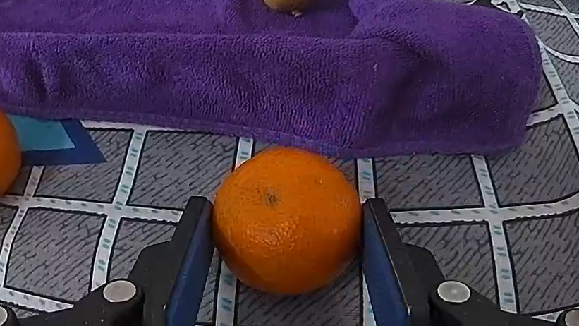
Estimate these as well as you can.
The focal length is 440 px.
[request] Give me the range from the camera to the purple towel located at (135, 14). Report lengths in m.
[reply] 0.213 meters
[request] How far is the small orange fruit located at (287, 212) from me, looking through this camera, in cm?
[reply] 10.3 centimeters
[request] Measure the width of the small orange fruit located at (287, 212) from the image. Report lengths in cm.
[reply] 3.8 centimeters
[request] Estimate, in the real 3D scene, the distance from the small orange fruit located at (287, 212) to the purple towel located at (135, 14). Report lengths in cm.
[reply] 15.3 centimeters
